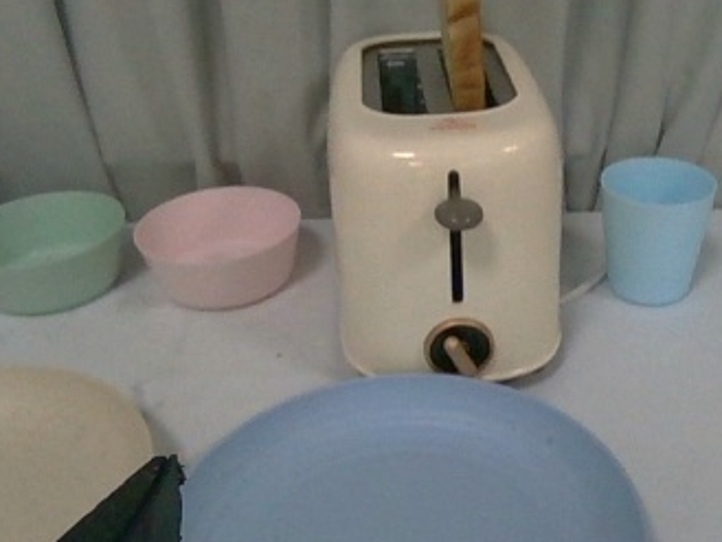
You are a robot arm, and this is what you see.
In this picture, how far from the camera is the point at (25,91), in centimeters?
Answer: 66.4 cm
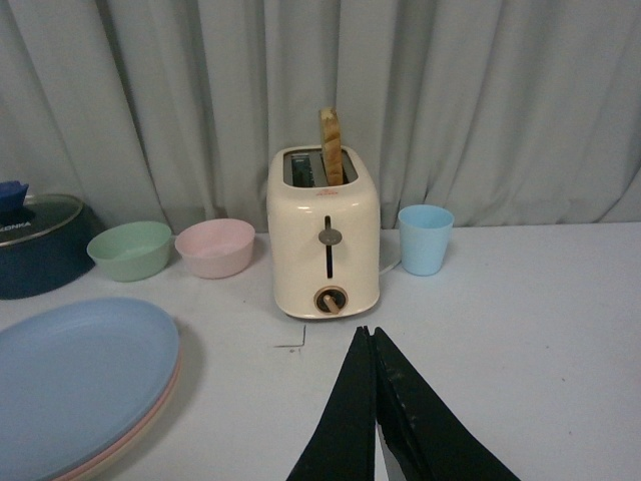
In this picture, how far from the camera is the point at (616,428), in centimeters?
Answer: 36.2 cm
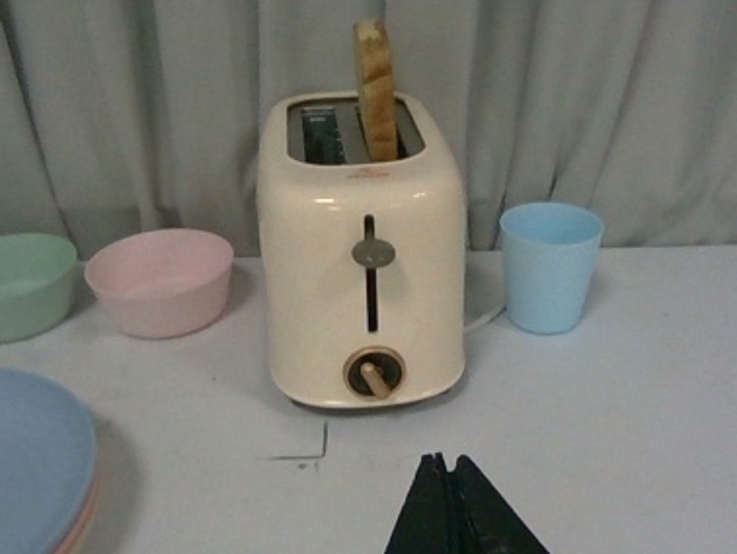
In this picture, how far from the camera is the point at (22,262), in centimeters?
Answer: 67.2 cm
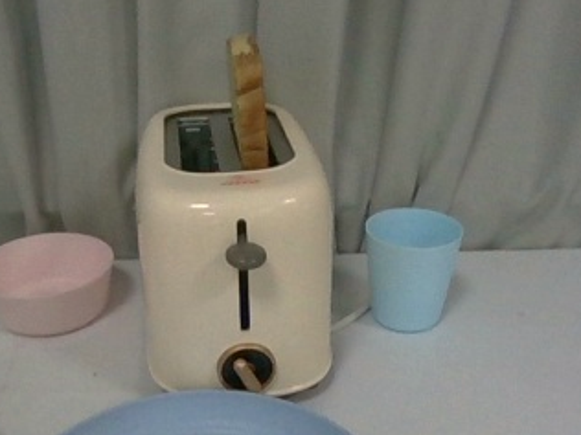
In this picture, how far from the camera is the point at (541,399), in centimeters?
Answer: 53.2 cm
